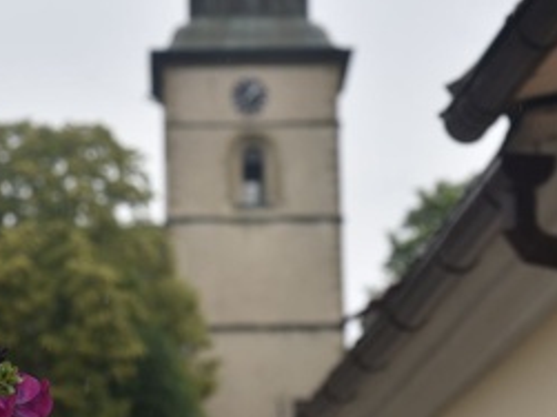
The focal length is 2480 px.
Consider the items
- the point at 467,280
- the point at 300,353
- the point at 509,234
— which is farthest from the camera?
the point at 300,353

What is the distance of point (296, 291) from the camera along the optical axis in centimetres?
6559

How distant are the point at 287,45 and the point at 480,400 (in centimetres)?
5922

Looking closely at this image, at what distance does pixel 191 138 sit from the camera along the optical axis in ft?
221

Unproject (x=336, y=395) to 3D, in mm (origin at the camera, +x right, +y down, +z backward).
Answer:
(225, 736, -9799)

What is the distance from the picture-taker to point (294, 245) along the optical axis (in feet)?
217

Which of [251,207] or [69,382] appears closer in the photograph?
[69,382]

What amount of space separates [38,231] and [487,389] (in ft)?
118

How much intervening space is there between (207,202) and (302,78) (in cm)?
448

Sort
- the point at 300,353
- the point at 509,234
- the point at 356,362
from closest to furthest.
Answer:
the point at 509,234, the point at 356,362, the point at 300,353

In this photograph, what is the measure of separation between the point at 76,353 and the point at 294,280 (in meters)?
23.3

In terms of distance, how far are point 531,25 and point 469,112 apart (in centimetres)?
62

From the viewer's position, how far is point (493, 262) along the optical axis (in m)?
7.10

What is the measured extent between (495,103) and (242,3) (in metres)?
62.5

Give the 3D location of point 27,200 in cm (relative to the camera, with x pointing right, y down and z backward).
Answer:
(-463, -14, -4571)

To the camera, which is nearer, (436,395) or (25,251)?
(436,395)

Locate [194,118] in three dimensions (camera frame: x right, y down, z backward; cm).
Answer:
(-229, -244, -6734)

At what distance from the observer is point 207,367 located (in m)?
52.0

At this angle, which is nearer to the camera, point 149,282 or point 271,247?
point 149,282

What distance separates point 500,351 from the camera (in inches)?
314

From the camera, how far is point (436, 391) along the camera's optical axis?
9084mm

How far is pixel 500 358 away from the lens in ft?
26.4

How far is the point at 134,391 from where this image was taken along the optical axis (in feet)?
148
